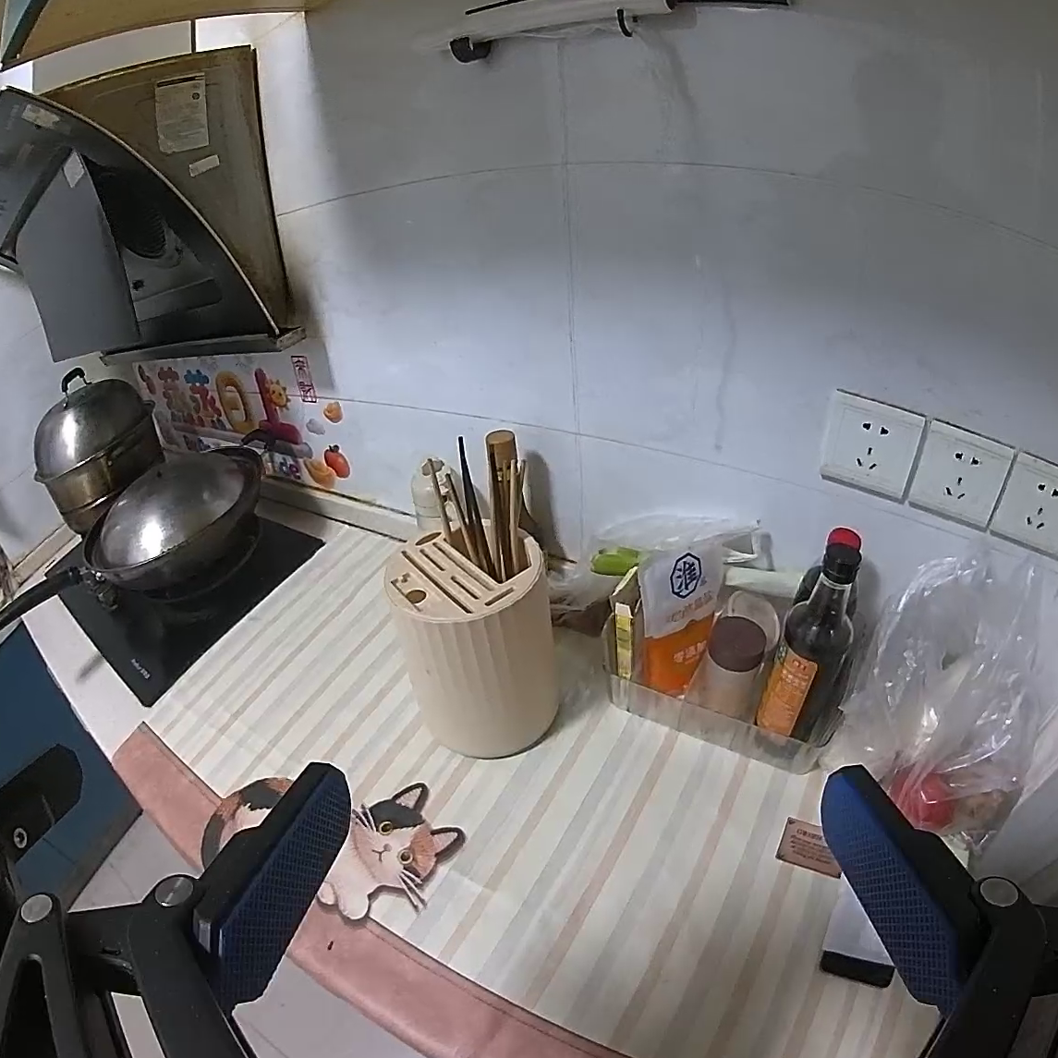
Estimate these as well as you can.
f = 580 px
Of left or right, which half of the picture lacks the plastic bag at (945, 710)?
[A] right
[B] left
[B] left
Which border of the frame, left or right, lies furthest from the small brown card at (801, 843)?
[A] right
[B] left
[B] left
